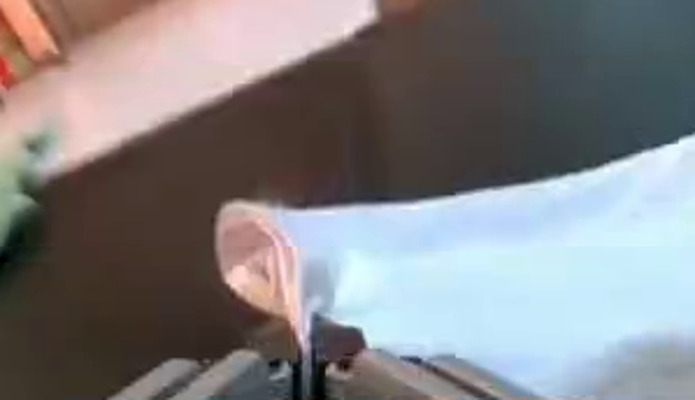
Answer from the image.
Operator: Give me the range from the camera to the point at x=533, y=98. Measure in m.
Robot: 0.412 m
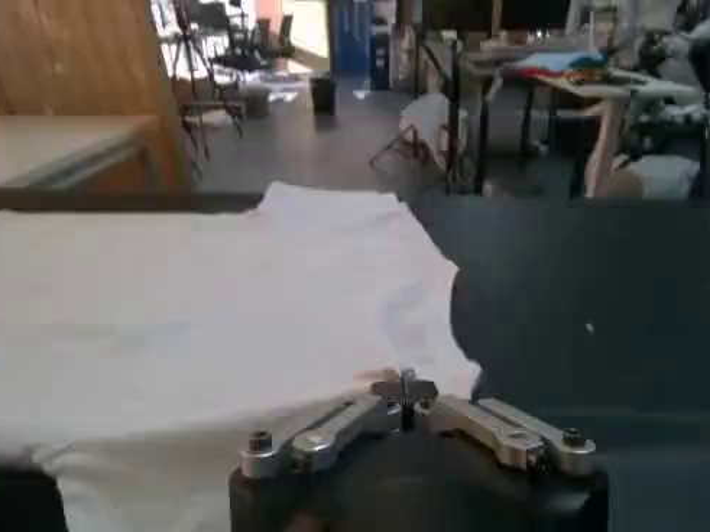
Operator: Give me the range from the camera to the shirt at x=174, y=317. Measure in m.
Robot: 0.419 m
